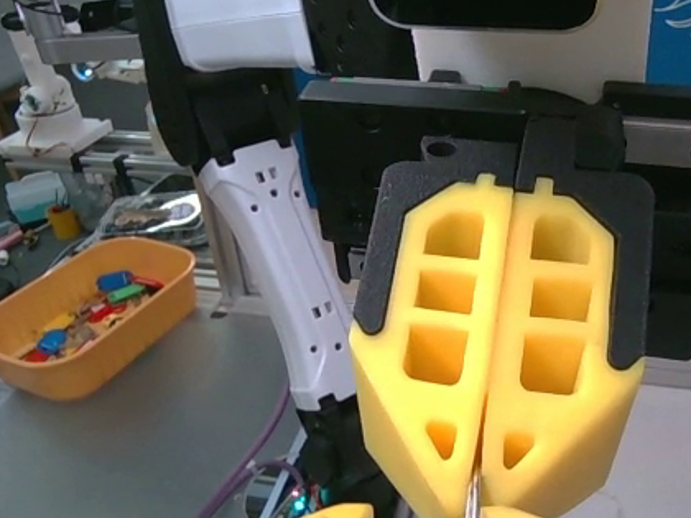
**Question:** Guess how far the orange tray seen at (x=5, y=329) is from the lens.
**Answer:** 73.4 centimetres

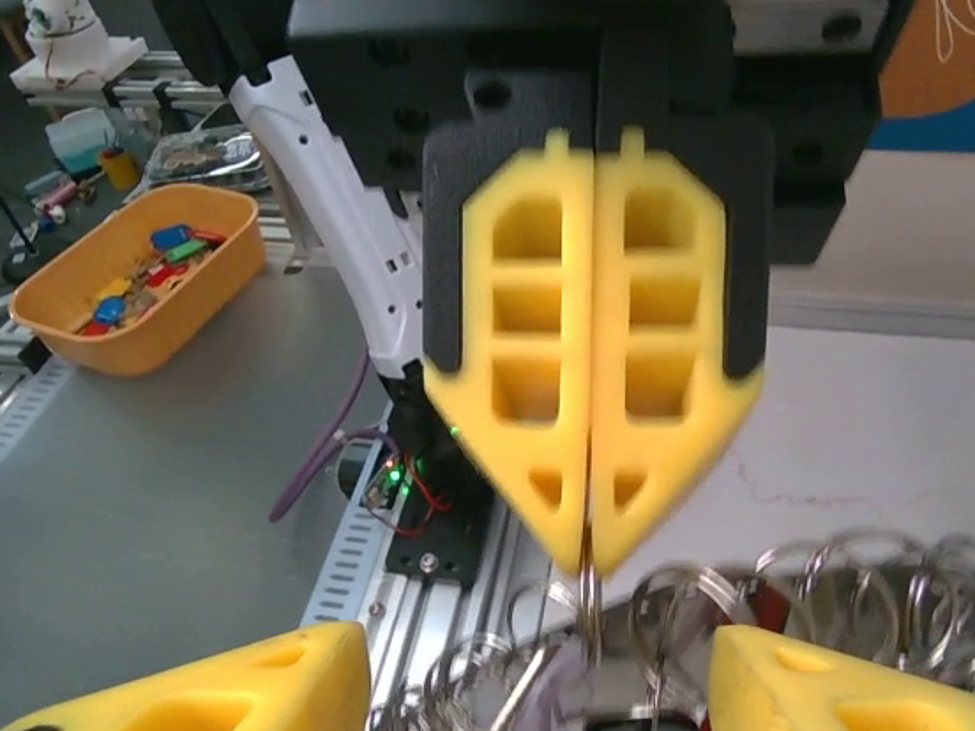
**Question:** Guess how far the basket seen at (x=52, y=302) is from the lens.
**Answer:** 69.8 centimetres

